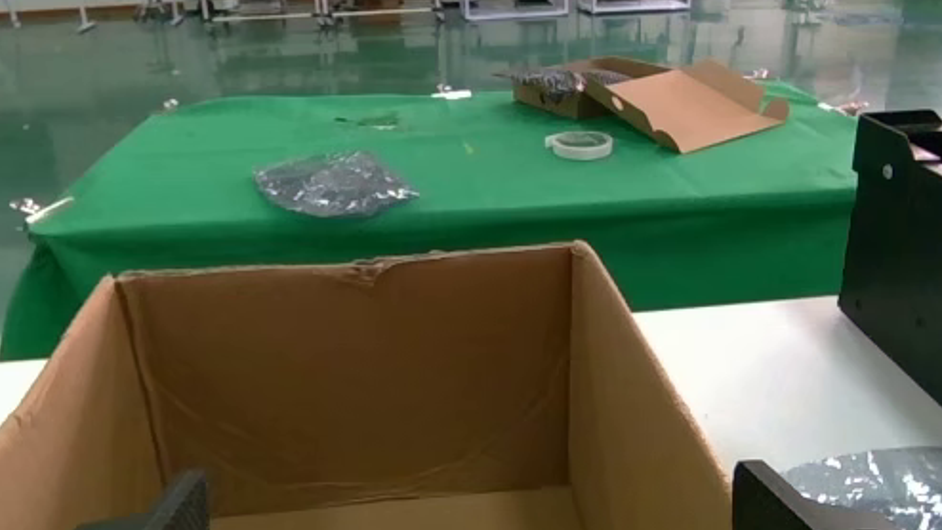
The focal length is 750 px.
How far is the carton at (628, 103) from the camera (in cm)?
120.0
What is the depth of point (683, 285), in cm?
91.8
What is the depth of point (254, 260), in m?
0.87
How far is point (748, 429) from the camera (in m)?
0.47
